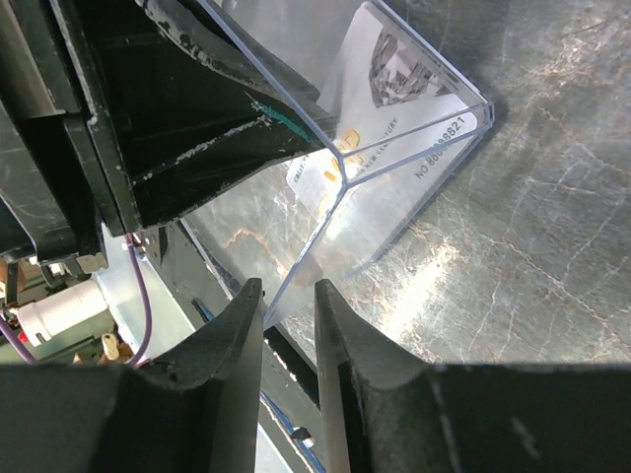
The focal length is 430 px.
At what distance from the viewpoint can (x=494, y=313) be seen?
0.493ft

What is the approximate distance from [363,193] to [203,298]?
25.1 cm

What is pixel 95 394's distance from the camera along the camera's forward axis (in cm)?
3.1

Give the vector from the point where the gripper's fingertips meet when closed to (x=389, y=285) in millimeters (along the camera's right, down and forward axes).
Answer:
(41, 3, 38)

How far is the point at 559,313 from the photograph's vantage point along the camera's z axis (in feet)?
0.433

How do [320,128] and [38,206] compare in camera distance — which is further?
[320,128]

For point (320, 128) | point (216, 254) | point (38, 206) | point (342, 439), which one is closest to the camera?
point (342, 439)

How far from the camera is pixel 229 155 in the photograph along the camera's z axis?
0.139 m

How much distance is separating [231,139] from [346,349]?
7.9 cm

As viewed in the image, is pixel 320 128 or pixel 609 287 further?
pixel 320 128

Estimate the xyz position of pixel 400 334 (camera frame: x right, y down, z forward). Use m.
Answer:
(0.038, 0.044, 0.193)

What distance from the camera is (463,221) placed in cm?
14.6

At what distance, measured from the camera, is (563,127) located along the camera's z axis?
0.370 feet

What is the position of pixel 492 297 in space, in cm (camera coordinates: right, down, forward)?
(6.0, 2.1, 14.8)

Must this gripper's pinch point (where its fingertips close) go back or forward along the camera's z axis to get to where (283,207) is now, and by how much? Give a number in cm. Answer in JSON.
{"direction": "forward", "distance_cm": 8.0}

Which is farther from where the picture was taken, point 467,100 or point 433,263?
point 433,263

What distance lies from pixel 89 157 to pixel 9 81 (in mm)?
24

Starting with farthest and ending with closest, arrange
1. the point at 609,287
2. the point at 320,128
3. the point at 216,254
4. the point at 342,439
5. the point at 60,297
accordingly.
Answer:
the point at 60,297 → the point at 216,254 → the point at 320,128 → the point at 609,287 → the point at 342,439

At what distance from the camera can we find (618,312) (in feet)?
0.390

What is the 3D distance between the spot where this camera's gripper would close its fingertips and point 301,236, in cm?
8.0

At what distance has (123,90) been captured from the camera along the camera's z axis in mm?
106

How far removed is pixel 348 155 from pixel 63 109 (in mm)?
102

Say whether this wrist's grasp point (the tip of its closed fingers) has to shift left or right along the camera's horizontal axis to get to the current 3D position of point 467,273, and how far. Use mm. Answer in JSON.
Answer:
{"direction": "right", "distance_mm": 62}

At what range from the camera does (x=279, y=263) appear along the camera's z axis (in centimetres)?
25.6

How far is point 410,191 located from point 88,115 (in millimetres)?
109

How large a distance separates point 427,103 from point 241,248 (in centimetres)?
18.0

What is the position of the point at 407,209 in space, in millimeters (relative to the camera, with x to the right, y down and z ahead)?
(35, -10, 163)
